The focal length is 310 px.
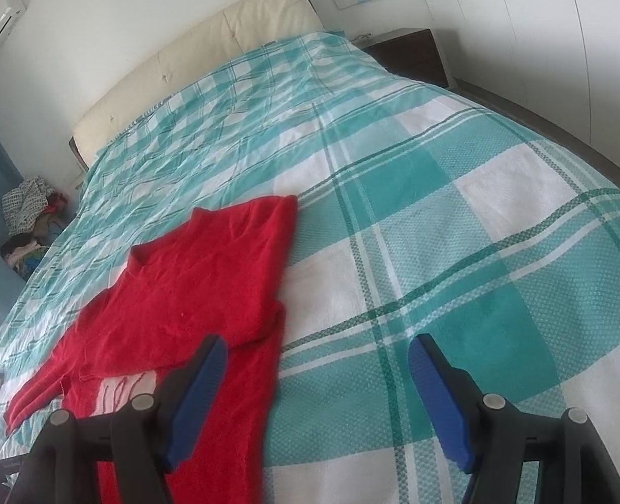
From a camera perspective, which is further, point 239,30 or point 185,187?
point 239,30

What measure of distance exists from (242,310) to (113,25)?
2.043 metres

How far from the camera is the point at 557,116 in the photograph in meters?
0.824

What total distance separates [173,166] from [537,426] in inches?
41.34

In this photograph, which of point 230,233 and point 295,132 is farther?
point 295,132

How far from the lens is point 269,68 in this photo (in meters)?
1.190

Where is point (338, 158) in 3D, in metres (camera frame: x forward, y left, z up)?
(0.363, -0.033, 0.112)

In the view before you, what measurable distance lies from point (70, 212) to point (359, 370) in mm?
2707

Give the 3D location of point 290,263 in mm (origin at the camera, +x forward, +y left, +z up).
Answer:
(293, 18, -11)

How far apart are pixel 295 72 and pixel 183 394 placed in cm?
125.0

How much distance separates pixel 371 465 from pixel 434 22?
2.034 meters

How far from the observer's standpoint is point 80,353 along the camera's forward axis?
1.151ft

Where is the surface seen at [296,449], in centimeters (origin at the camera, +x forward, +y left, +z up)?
(15.7, 0.8, -11.6)

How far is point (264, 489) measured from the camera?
14.3cm

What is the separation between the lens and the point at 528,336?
132 millimetres

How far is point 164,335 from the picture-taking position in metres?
0.284

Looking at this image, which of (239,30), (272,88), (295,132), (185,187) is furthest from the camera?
(239,30)

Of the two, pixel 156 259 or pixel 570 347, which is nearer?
pixel 570 347

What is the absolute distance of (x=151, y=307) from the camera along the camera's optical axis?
0.331m

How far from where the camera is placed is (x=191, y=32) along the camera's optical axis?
1259 mm

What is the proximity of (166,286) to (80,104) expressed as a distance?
2058 millimetres

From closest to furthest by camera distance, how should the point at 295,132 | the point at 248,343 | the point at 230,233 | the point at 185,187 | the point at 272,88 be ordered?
the point at 248,343, the point at 230,233, the point at 295,132, the point at 185,187, the point at 272,88

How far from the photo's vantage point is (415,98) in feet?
1.253
